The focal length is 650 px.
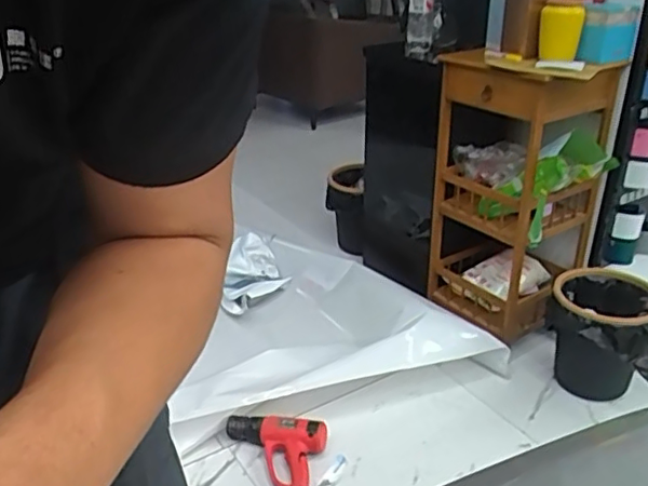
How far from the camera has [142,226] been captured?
0.352m

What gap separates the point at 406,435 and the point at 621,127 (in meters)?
0.916

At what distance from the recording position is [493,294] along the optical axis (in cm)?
179.4

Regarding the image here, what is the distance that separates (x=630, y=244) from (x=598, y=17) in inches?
27.54

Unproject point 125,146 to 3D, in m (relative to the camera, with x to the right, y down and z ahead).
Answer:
(-0.098, -0.048, 0.321)

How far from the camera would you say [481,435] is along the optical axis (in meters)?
1.620

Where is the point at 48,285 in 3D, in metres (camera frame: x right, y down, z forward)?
(-0.213, 0.033, 0.500)

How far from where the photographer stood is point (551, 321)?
5.764 feet

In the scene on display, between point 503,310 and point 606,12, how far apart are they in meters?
0.768

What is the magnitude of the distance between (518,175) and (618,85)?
300 millimetres

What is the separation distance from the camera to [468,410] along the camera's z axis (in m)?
1.696

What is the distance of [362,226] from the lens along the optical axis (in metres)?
2.246

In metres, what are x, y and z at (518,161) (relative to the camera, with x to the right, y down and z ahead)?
(0.508, -0.212, 1.690)

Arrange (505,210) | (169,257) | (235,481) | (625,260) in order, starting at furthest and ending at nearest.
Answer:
(625,260) → (505,210) → (235,481) → (169,257)

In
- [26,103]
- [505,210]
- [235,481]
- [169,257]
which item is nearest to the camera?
[26,103]

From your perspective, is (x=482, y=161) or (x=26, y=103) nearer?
(x=26, y=103)

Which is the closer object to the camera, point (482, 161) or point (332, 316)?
point (482, 161)

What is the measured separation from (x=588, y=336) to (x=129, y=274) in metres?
1.463

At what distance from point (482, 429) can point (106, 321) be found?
149.5 centimetres

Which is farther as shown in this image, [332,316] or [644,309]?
[332,316]

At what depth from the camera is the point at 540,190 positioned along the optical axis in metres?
1.523

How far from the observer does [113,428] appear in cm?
26.1

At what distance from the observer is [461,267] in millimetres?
2021
